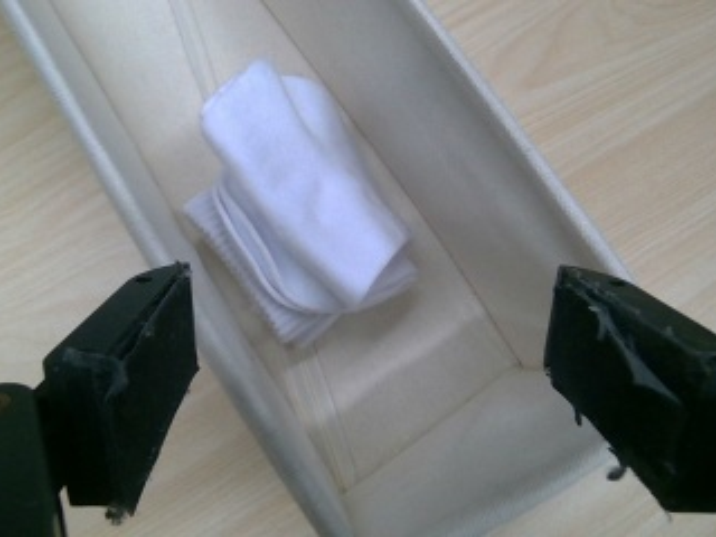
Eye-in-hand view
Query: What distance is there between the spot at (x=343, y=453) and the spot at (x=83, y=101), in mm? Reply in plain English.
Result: Close to 163 mm.
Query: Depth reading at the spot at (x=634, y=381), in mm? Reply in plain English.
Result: 75 mm, roughly.
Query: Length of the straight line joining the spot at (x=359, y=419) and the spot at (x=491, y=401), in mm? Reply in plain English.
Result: Around 56 mm.
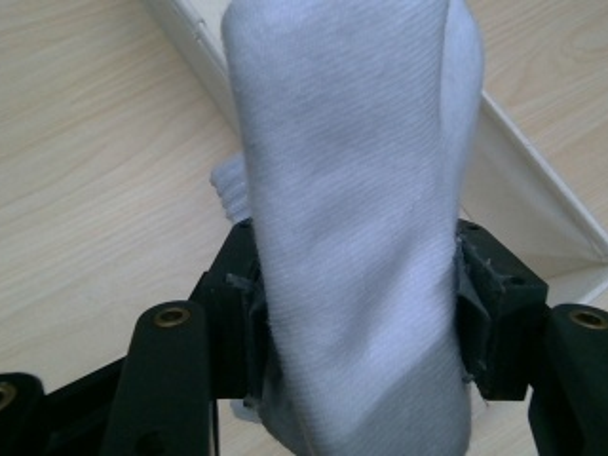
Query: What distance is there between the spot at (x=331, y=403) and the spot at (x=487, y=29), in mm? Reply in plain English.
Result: Close to 373 mm.
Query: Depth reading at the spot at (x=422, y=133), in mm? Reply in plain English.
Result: 69 mm, roughly.
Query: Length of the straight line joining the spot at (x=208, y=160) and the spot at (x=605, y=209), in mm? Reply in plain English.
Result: Around 301 mm.
